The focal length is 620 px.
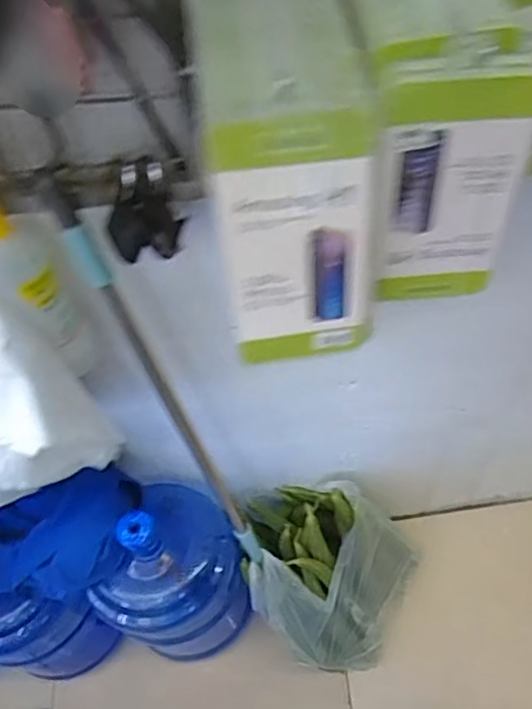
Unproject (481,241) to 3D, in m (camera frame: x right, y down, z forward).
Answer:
(0.146, -0.073, 0.416)

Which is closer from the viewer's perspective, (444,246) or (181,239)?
(444,246)

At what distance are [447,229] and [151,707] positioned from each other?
1.18m

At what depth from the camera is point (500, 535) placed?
130.3cm

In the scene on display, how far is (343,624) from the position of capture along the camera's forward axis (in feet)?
3.62

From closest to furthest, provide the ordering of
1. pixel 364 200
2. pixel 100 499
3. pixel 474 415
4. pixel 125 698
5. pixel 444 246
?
pixel 364 200
pixel 444 246
pixel 100 499
pixel 474 415
pixel 125 698

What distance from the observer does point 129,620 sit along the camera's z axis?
3.180ft

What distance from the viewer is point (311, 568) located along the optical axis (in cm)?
108.8

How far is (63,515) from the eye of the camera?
0.92 metres

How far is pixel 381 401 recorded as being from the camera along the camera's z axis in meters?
0.99

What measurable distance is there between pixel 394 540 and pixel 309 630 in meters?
0.24

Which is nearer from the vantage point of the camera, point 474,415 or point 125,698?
point 474,415

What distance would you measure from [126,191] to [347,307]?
262mm

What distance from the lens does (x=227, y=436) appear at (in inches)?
41.04

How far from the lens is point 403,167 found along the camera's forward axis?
372mm

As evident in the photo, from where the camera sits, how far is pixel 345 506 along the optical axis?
1.09 metres

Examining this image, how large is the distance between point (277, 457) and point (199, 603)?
285 mm

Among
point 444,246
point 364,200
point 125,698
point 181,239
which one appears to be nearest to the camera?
point 364,200

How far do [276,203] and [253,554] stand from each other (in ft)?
2.80

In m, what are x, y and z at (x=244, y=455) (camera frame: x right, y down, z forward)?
(-0.035, 0.184, 1.092)

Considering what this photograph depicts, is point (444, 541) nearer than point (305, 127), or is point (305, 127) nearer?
point (305, 127)

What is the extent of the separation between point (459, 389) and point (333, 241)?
67.9 centimetres

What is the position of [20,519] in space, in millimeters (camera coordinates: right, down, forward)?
(-374, 260, 970)
